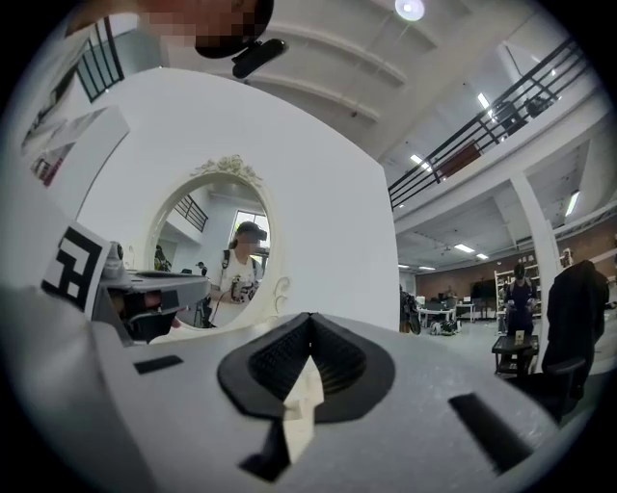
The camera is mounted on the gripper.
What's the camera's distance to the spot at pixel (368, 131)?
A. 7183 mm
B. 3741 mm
B
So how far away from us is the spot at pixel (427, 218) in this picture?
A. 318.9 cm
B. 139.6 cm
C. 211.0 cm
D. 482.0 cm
C
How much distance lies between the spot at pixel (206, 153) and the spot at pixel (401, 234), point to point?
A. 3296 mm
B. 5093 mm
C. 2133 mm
A
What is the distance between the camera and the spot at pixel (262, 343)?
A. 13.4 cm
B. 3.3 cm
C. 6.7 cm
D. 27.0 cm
C
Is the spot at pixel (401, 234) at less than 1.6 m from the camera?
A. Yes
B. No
B
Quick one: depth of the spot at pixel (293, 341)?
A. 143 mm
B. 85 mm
B
